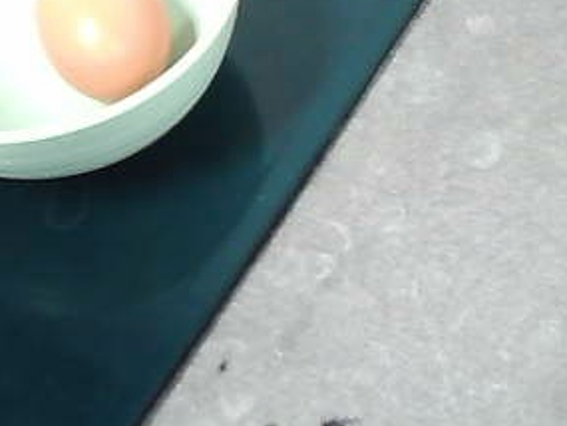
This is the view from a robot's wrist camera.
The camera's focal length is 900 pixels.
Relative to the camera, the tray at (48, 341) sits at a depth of twenty-eight centimetres.
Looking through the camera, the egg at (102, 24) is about twenty-nine centimetres away.
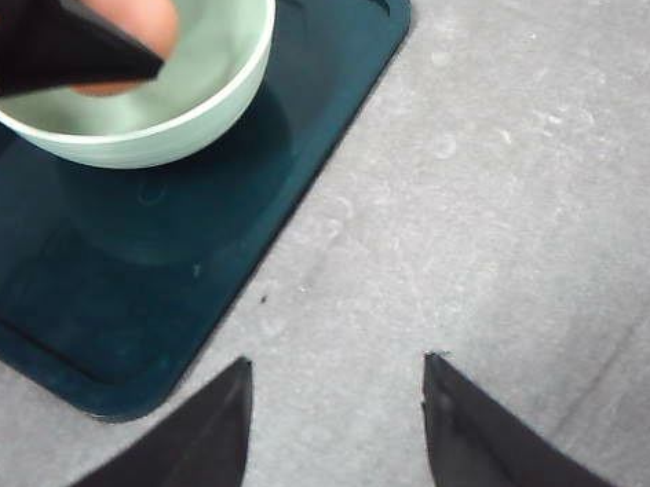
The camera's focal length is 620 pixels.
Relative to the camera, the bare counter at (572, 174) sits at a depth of thirty centimetres.
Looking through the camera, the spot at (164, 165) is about thirty centimetres away.
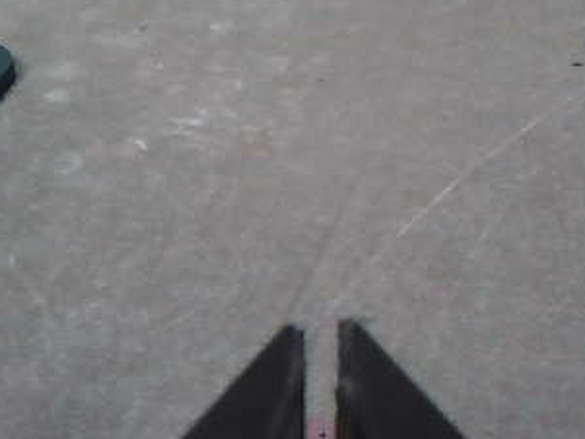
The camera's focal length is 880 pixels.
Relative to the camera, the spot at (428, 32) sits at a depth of forty-seven centimetres.
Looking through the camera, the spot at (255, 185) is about thirty-five centimetres away.
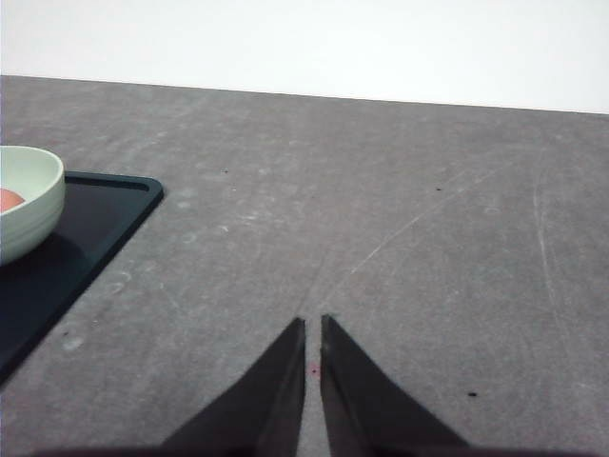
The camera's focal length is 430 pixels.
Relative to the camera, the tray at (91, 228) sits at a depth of thirty-six centimetres.
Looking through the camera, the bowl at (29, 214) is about twenty-nine centimetres away.
